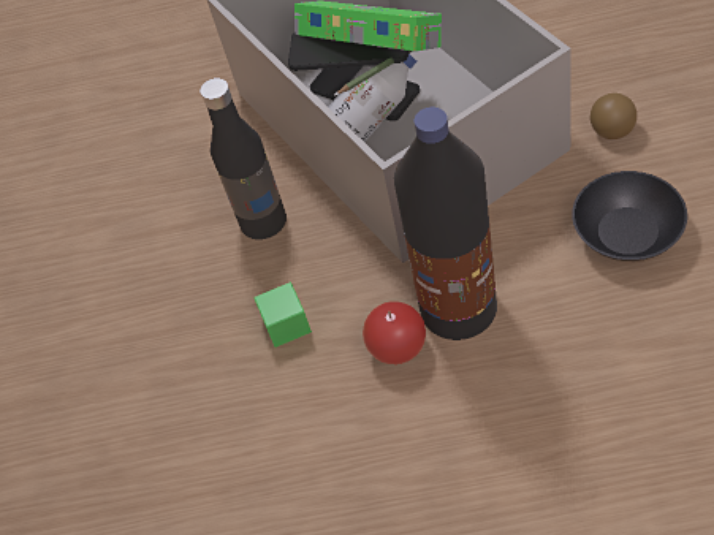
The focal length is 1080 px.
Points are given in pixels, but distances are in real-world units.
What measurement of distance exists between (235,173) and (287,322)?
0.180 meters

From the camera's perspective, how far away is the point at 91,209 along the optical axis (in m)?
1.403

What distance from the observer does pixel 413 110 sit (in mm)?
1412

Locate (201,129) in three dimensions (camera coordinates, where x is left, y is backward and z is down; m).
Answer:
(0.208, -1.457, -0.186)

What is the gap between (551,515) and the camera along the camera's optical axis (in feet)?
3.501

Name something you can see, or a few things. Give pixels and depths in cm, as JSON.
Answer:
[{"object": "bottle", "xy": [372, 98], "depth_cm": 132.3}, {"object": "bowl", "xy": [629, 216], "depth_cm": 125.8}, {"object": "box", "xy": [369, 26], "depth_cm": 127.2}]

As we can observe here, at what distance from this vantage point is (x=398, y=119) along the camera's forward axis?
1.404 meters

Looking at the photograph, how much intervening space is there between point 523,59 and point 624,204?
0.212 metres

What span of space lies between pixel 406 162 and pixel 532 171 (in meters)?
0.341

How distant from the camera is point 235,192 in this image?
125.9 centimetres

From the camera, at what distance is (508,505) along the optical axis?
3.543 feet

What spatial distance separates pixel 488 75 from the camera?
139.3cm

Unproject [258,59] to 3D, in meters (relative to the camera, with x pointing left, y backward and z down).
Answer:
(0.118, -1.303, -0.250)

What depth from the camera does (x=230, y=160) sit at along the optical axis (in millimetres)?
1215
